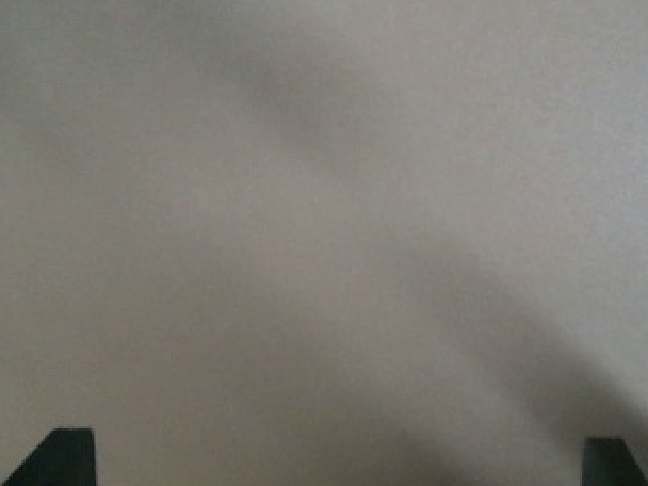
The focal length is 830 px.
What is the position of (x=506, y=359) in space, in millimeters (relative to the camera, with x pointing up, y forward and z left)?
(-44, 320, -71)

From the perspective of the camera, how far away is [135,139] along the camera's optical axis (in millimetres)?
316

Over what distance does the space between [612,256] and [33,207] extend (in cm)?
22.2

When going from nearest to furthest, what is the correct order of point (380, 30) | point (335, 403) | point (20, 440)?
point (380, 30), point (335, 403), point (20, 440)

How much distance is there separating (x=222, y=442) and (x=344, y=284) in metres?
0.084

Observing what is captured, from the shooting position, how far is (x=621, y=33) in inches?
11.06

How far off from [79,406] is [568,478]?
7.78 inches

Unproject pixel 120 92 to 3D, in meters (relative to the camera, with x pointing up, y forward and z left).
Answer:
(0.057, 0.312, 0.076)

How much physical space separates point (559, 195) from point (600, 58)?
0.052 metres

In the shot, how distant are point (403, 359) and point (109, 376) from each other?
118 millimetres

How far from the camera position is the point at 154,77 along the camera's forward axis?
30.8cm

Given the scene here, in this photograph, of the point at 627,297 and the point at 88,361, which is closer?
the point at 627,297

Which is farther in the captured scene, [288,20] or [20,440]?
[20,440]

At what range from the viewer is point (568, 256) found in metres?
0.305

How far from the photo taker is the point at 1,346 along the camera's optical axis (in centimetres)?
34.6

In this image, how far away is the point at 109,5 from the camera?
0.995 feet

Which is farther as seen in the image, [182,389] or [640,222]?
[182,389]

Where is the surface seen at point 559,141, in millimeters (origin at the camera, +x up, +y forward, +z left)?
(37, 294, -86)

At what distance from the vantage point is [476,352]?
0.320m

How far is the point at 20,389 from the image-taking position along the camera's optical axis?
1.150 ft

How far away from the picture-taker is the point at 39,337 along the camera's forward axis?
34.3 cm

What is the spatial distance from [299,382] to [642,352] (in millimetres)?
133

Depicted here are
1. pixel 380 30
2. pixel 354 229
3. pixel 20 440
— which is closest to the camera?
pixel 380 30
